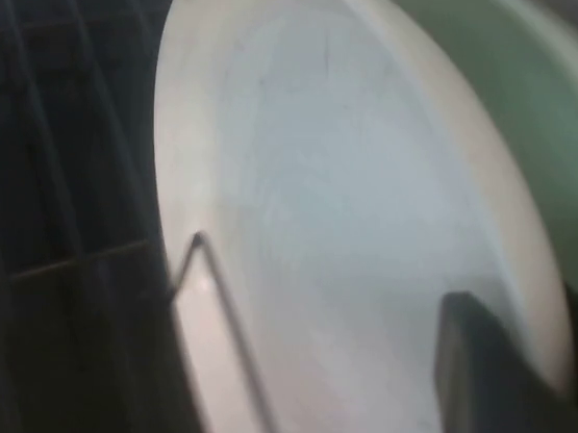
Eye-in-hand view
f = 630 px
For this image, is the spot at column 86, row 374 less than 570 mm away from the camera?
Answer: yes
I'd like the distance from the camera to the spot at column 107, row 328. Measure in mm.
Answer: 252
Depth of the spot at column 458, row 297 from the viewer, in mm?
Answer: 112
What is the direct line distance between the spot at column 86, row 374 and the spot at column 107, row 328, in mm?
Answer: 19
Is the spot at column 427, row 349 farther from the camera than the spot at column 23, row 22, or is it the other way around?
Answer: spot at column 23, row 22
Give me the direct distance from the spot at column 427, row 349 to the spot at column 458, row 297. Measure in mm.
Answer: 40
